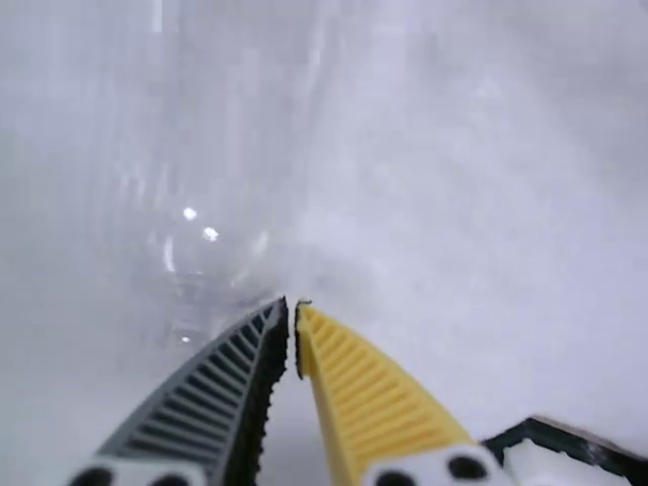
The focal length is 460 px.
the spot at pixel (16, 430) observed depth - 16.8 cm
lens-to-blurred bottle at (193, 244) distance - 14.0 cm
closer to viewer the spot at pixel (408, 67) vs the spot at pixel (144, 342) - the spot at pixel (408, 67)
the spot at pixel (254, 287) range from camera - 14.7 cm
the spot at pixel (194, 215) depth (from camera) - 13.6 cm
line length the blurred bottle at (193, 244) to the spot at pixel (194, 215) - 1.0 cm
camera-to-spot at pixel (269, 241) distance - 14.0 cm
